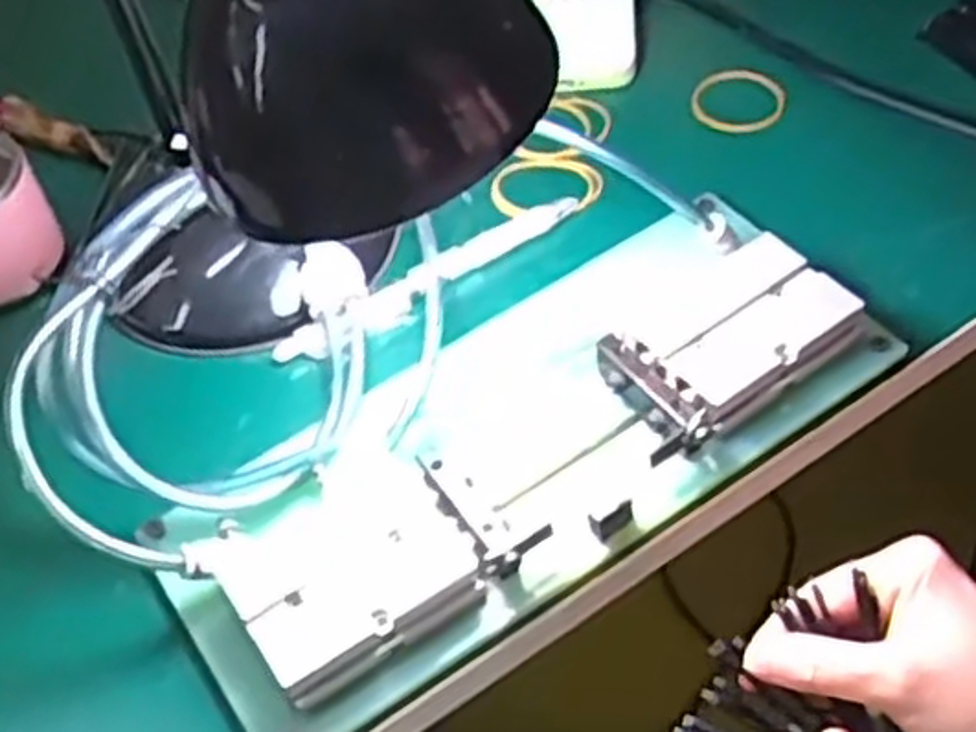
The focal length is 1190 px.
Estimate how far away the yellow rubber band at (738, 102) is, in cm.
57.3
